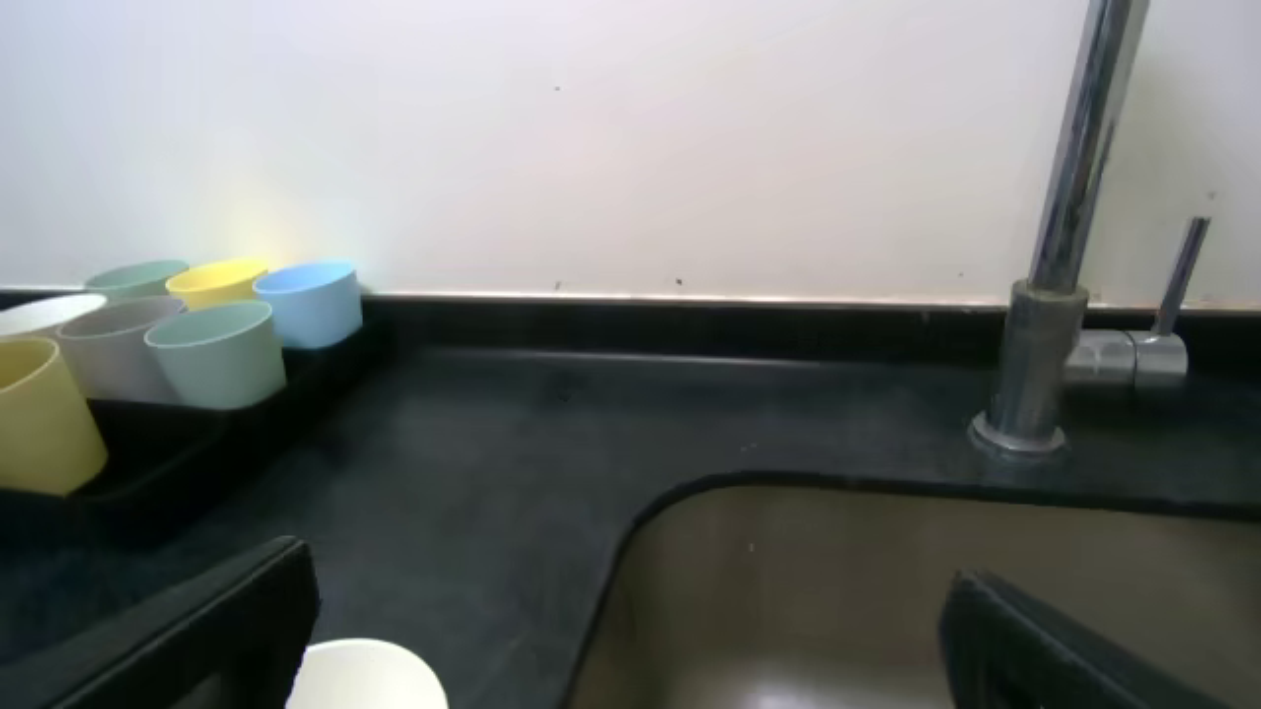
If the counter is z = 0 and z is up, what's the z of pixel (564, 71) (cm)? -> 21.1
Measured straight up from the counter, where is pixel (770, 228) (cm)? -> 9.8
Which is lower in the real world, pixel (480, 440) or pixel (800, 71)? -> pixel (480, 440)
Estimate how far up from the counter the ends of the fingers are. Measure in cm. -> 16.5
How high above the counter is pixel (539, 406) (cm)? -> 0.0
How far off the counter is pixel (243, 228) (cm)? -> 10.4
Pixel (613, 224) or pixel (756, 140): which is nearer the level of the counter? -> pixel (613, 224)
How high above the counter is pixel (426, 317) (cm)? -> 3.1
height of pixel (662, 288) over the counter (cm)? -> 5.2
